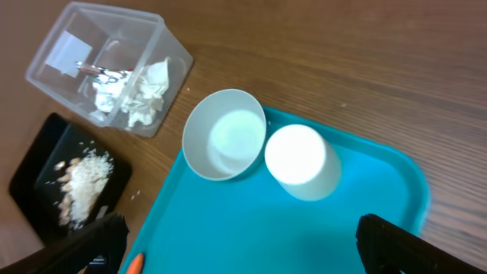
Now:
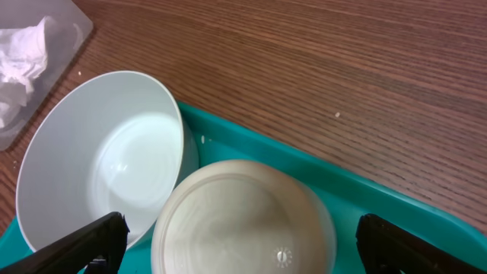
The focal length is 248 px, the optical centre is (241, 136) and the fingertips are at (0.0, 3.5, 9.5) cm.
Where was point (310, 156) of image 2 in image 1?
[327, 126]
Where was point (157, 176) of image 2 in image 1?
[247, 143]
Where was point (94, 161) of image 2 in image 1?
[210, 138]
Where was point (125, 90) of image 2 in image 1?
[227, 98]
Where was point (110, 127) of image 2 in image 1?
[217, 119]
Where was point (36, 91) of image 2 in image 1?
[164, 102]
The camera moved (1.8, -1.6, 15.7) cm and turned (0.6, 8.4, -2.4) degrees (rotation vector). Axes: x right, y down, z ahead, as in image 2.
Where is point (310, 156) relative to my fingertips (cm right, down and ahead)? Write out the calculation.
Same point in image 1: (327, 126)
Lens distortion: small
Without the rotation = (327, 126) rotated by (-0.6, -8.4, 2.4) degrees = (288, 132)
Shift in y = 132 - 156 = -24 px
Pixels from centre = 132 - 136 = -4 px
Depth = (focal length * move down - pixels from centre * move ahead) / shift = (248 * (-1.6) - (-4) * 15.7) / (-24) = (-396.8 - (-62.8)) / (-24) = -334 / (-24) = 13.9 cm
Right of the camera = (x - centre x) * depth / focal length = (310 - 241) * 13.9 / 248 = 3.9 cm
Down from the camera = (y - centre y) * depth / focal length = (156 - 136) * 13.9 / 248 = 1.1 cm
Offset = (right, down, depth) - fingertips = (3.9, 1.1, 13.9) - (0.0, 3.5, 9.5) = (3.9, -2.4, 4.4) cm
Between the fingers? no
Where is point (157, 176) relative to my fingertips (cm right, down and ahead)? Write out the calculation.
Same point in image 1: (247, 143)
Lens distortion: small
Without the rotation = (247, 143) rotated by (-0.6, -8.4, 2.4) degrees = (210, 145)
Shift in x = 210 - 157 = 53 px
Pixels from centre = 210 - 241 = -31 px
Depth = (focal length * move right - pixels from centre * move ahead) / shift = (248 * 1.8 - (-31) * 15.7) / 53 = (446.4 - (-486.7)) / 53 = 933.1 / 53 = 17.6 cm
Right of the camera = (x - centre x) * depth / focal length = (157 - 241) * 17.6 / 248 = -6.0 cm
Down from the camera = (y - centre y) * depth / focal length = (176 - 136) * 17.6 / 248 = 2.8 cm
Offset = (right, down, depth) - fingertips = (-6.0, 2.8, 17.6) - (0.0, 3.5, 9.5) = (-6.0, -0.7, 8.1) cm
Between the fingers? no
